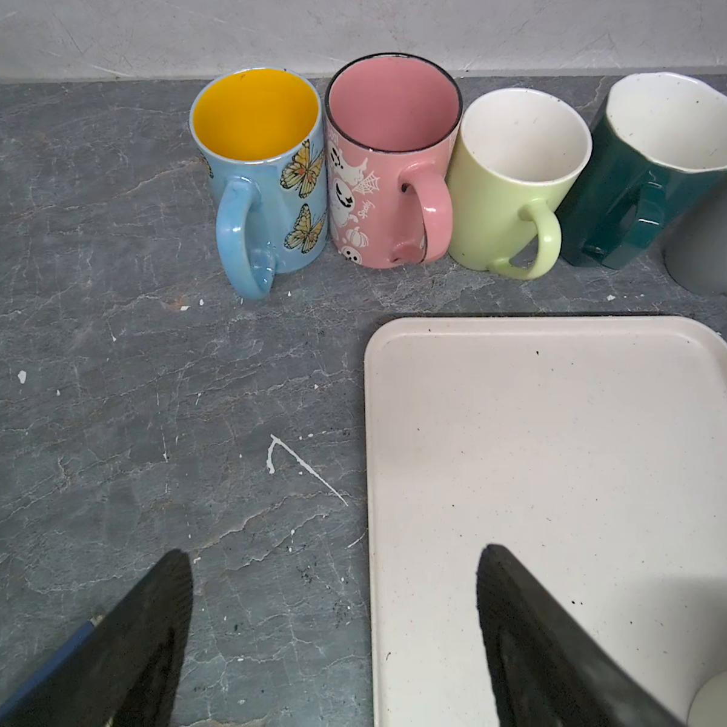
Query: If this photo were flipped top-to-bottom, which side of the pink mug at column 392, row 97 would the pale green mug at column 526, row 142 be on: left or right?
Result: right
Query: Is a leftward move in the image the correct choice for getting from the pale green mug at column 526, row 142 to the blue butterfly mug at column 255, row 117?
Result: yes
